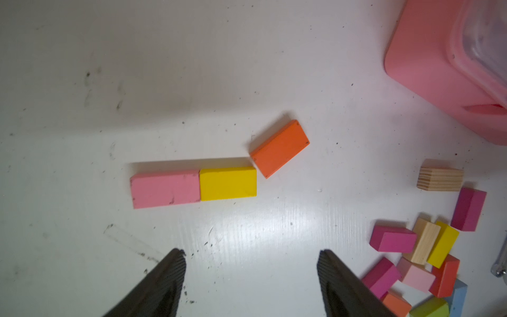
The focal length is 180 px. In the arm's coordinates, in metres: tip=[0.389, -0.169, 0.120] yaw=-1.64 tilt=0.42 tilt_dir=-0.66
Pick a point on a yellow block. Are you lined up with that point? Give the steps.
Yellow block: at (231, 183)
Going straight down, the gripper lands at: (231, 199)
Gap right in the image ~ 0.001 m
Gap up in the image ~ 0.016 m
Image right, in the arm's axes = (cos(yaw), sin(yaw)) = (cos(-1.64), sin(-1.64)) = (-0.069, -0.998)
Image up, in the arm's axes = (-sin(yaw), cos(yaw)) = (0.998, -0.069)
Move = gap right * image right + gap up * image up = 0.001 * (-0.069, -0.998) + 0.016 * (0.998, -0.069) = (0.016, -0.002) m
Target = tip + move = (0.389, -0.169) + (0.016, -0.002) = (0.405, -0.171) m
Distance to move = sqrt(0.016**2 + (-0.002)**2) = 0.016 m
Lined up (within 0.02 m)? 0.016 < 0.02, so yes
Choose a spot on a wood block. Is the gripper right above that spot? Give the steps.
Wood block: at (282, 147)
Going straight down, the gripper lands at: (231, 199)
Gap right in the image ~ 0.054 m
Gap up in the image ~ 0.050 m
Image right, in the arm's axes = (cos(yaw), sin(yaw)) = (cos(-1.64), sin(-1.64)) = (-0.069, -0.998)
Image up, in the arm's axes = (-sin(yaw), cos(yaw)) = (0.998, -0.069)
Move = gap right * image right + gap up * image up = 0.054 * (-0.069, -0.998) + 0.050 * (0.998, -0.069) = (0.046, -0.057) m
Target = tip + move = (0.389, -0.169) + (0.046, -0.057) = (0.435, -0.226) m
Distance to move = sqrt(0.046**2 + (-0.057)**2) = 0.073 m
Lined up (within 0.02 m)? 0.073 >= 0.02, so no
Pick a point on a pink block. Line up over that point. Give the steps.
Pink block: at (157, 189)
Going straight down, the gripper lands at: (231, 199)
Gap right in the image ~ -0.068 m
Gap up in the image ~ 0.014 m
Image right, in the arm's axes = (cos(yaw), sin(yaw)) = (cos(-1.64), sin(-1.64)) = (-0.069, -0.998)
Image up, in the arm's axes = (-sin(yaw), cos(yaw)) = (0.998, -0.069)
Move = gap right * image right + gap up * image up = -0.068 * (-0.069, -0.998) + 0.014 * (0.998, -0.069) = (0.019, 0.067) m
Target = tip + move = (0.389, -0.169) + (0.019, 0.067) = (0.408, -0.102) m
Distance to move = sqrt(0.019**2 + 0.067**2) = 0.070 m
Lined up before the move (within 0.02 m)? 0.070 >= 0.02, so no
